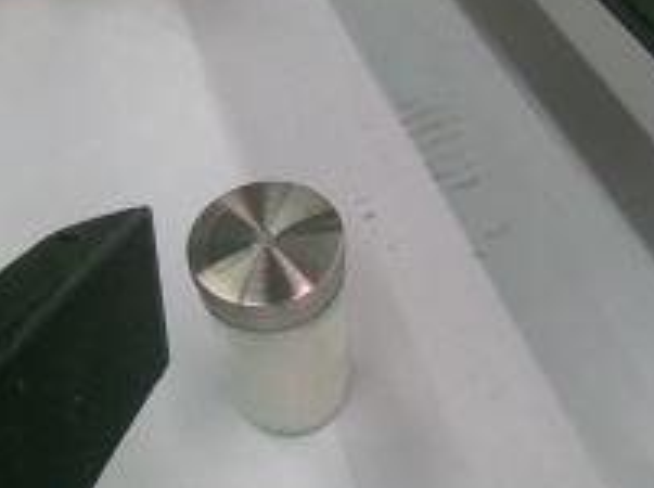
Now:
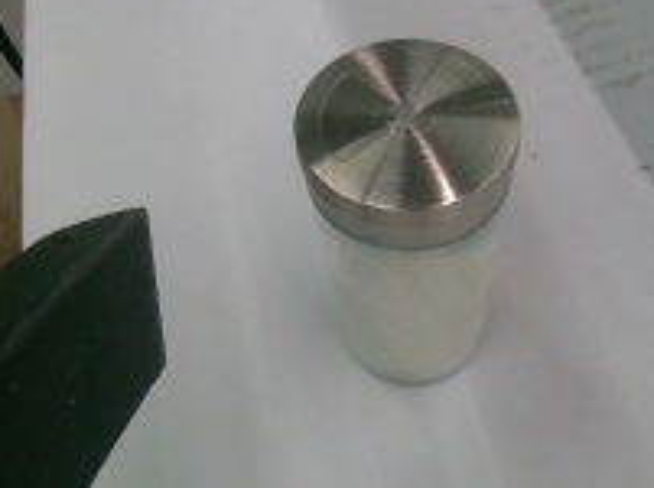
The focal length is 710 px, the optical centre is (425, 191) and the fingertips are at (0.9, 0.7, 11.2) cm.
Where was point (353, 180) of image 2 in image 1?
[229, 285]
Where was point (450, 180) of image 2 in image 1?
[299, 280]
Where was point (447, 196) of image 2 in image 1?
[297, 292]
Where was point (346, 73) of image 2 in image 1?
[223, 209]
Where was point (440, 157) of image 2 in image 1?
[292, 265]
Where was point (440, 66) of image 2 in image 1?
[287, 202]
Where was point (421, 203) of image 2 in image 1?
[280, 299]
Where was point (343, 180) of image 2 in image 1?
[222, 286]
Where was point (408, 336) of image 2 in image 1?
[283, 398]
